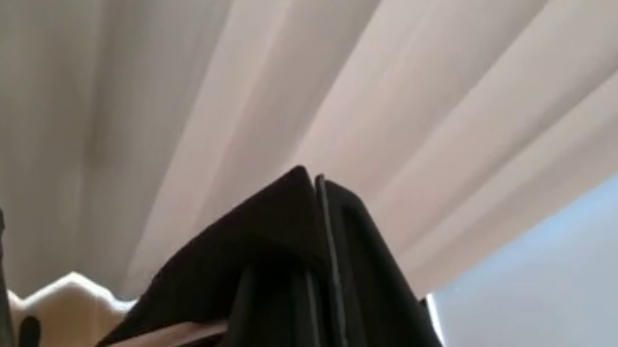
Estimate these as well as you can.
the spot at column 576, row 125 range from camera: 88.6 cm
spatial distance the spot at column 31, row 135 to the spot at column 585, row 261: 100.8 cm
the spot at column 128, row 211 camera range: 90.4 cm
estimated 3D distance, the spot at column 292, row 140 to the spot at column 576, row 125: 45.2 cm
